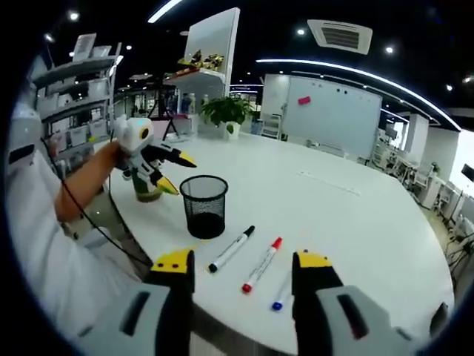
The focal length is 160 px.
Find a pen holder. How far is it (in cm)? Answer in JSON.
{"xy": [204, 206], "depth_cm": 24.3}
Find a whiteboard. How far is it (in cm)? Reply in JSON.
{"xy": [331, 117], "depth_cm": 114.7}
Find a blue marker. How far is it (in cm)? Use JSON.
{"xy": [280, 291], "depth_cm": 18.9}
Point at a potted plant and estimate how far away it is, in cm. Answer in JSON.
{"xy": [224, 112], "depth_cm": 96.6}
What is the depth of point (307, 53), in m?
2.725
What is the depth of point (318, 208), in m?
0.407
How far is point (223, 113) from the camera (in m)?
0.977
